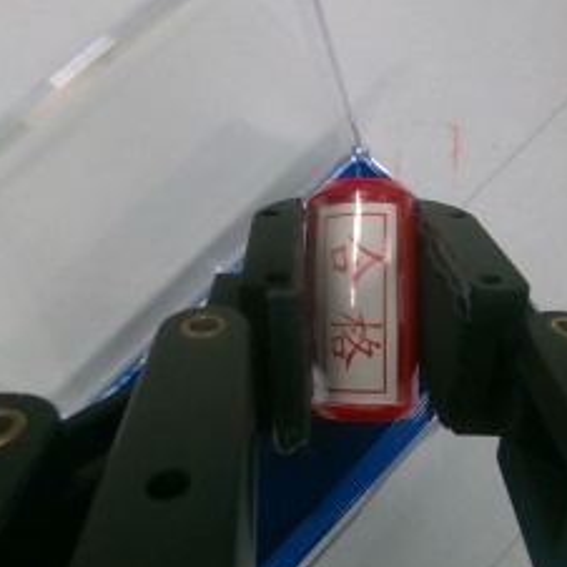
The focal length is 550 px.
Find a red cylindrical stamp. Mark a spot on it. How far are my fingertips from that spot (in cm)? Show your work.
Where the fingertips would meet: pixel (345, 275), depth ≈ 10.8 cm
Red cylindrical stamp: pixel (360, 211), depth ≈ 10.0 cm
Forward = object depth - fingertip depth = 10.0 - 10.8 = -0.8 cm
Right of the fingertips ≈ 0.2 cm
Down from the fingertips ≈ -1.1 cm
Straight-line distance = sqrt(forward^2 + right^2 + down^2) = sqrt((-0.8)^2 + 0.2^2 + (-1.1)^2) = 1.4 cm
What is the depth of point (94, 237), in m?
0.204
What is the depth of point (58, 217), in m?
0.206
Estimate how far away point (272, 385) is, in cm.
8.7
